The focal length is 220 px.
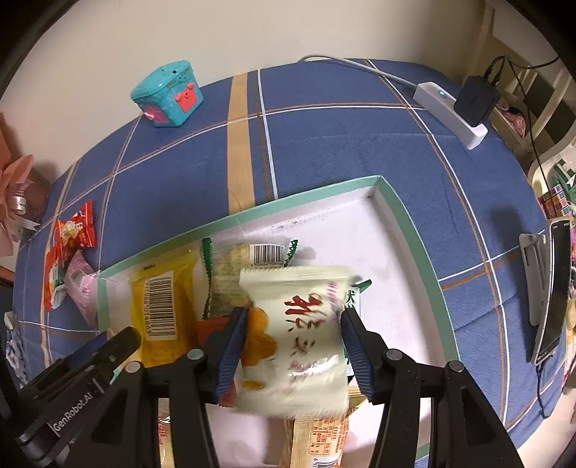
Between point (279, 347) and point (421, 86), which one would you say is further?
point (421, 86)

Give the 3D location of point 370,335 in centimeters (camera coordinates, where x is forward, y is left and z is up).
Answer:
(8.5, -3.3, -3.5)

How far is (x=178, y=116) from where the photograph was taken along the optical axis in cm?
23.7

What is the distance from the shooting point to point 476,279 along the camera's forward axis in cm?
15.5

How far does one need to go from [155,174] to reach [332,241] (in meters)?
0.225

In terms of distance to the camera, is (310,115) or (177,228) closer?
(177,228)

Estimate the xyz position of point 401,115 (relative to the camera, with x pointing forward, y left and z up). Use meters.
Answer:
(0.218, -0.140, 0.176)

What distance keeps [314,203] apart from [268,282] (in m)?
0.085

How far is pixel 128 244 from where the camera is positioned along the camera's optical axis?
7.86 inches

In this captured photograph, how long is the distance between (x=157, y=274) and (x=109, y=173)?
0.251m

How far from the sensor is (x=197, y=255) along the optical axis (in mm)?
171

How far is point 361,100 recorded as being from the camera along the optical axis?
0.229 m

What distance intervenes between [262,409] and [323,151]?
221mm

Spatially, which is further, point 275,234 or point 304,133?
point 304,133

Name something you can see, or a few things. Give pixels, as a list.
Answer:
- black plug (477,102)
- stand (533,276)

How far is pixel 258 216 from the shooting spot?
0.170 meters

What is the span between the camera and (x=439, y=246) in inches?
6.62

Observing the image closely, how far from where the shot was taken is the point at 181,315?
134mm
